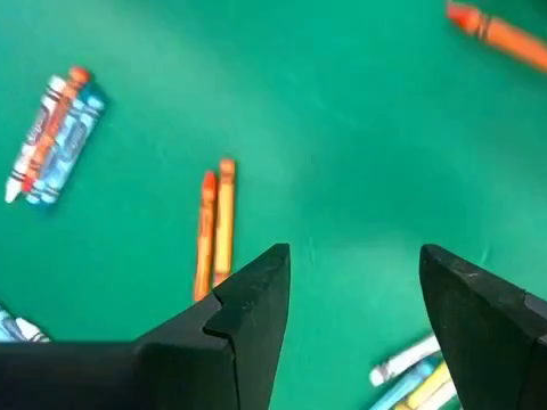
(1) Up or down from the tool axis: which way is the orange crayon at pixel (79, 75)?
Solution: Up.
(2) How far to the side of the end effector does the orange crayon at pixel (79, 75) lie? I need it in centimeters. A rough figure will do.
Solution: 17 centimeters to the left.
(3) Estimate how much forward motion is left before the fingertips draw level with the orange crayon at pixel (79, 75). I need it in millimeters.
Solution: 145 millimeters.
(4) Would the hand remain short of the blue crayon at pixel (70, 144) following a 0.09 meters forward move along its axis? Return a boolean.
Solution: True
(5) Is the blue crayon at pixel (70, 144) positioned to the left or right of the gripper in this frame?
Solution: Left.
